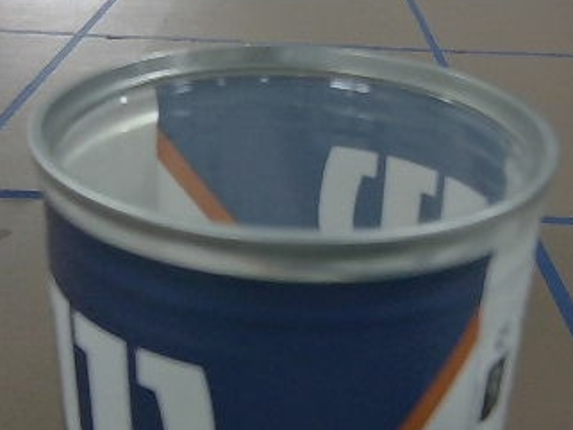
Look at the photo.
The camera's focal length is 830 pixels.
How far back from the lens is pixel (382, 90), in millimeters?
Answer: About 143 millimeters.
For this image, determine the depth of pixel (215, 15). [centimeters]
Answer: I'd say 101.9 centimeters.
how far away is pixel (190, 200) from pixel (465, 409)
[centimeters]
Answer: Around 5.6 centimeters, point to point.
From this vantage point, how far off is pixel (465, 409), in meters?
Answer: The camera is 0.110 meters from pixel (465, 409).
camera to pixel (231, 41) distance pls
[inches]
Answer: Roughly 36.2 inches.
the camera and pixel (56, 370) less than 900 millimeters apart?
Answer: Yes
